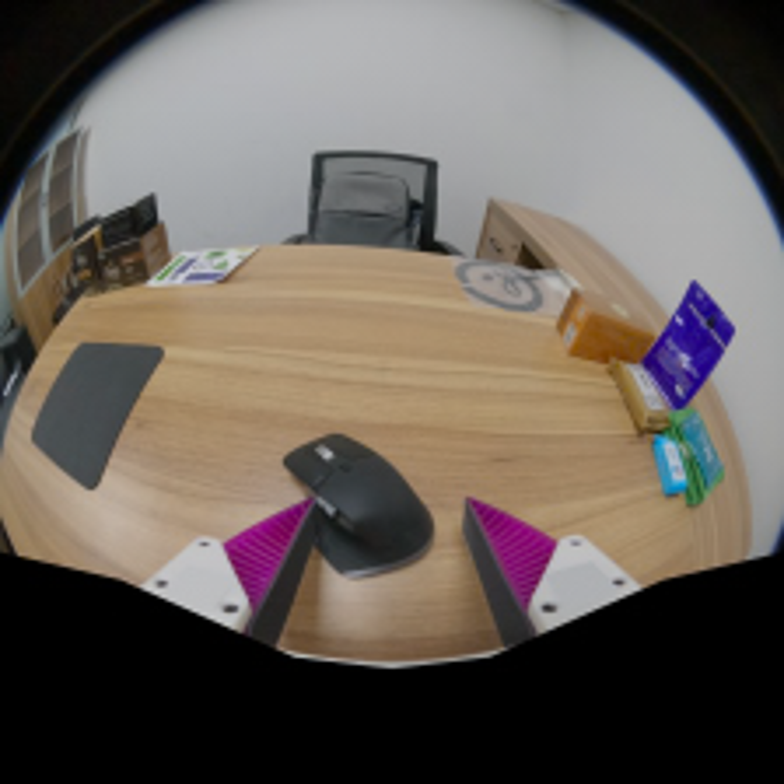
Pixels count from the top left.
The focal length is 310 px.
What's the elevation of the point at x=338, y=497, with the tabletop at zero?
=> Around 4.4 cm.
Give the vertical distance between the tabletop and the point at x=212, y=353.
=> Around 0.0 cm.
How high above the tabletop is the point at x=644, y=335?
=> Around 7.0 cm.
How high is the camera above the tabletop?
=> Around 22.7 cm.
